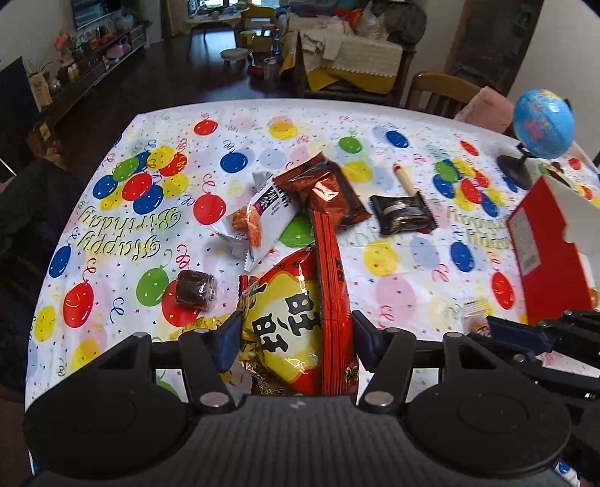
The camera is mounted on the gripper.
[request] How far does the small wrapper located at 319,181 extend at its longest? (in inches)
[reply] ~4.0 inches.
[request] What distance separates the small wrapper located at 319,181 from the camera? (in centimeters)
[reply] ~28.3 centimeters.
